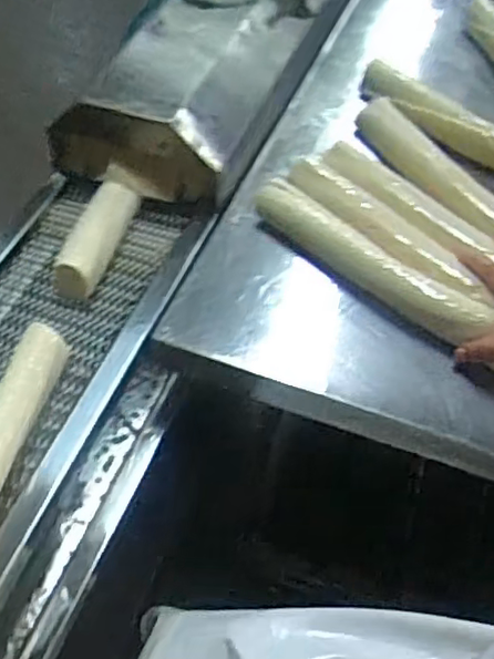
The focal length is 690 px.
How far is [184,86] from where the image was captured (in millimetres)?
881

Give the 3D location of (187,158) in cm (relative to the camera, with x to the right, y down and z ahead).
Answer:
(-6.7, -19.2, 79.1)

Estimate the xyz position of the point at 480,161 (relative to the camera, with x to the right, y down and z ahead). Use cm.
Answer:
(27.8, -20.0, 84.3)

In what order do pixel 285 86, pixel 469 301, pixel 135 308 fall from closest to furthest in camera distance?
1. pixel 469 301
2. pixel 285 86
3. pixel 135 308

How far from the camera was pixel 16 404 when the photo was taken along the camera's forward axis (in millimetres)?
1087

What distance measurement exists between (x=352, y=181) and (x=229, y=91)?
19.8 centimetres

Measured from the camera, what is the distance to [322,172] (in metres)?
0.771

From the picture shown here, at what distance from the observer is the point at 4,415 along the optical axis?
3.580 ft

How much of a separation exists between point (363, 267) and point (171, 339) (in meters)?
0.538

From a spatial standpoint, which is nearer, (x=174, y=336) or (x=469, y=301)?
(x=469, y=301)

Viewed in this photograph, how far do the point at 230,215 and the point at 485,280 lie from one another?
0.940ft

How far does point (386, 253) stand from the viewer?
0.701 m

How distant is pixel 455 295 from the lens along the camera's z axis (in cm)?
67.4

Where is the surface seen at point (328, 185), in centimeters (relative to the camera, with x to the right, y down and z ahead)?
(8.8, -15.6, 76.5)

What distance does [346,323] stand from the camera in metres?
0.739

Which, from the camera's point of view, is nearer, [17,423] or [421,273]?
[421,273]

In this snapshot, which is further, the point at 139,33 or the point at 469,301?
the point at 139,33

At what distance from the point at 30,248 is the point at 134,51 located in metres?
0.306

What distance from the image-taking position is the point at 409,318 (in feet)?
2.259

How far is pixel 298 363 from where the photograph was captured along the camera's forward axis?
59.86 inches

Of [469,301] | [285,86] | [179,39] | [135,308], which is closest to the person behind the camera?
[469,301]

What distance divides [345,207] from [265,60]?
0.940ft

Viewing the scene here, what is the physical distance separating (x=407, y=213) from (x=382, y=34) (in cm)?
63.4
